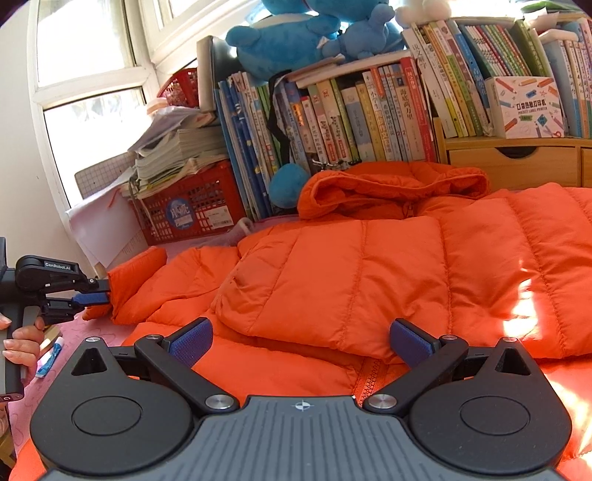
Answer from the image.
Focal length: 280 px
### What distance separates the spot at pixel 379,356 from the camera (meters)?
Somewhere near 0.139 m.

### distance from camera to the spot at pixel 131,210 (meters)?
Around 0.655 m.

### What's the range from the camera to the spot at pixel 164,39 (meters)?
I'd estimate 0.575 m.

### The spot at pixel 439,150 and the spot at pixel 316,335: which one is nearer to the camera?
That's the spot at pixel 316,335.

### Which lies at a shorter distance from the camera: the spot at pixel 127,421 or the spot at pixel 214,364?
That's the spot at pixel 127,421.

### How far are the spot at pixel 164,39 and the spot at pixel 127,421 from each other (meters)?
It comes to 0.962 m.

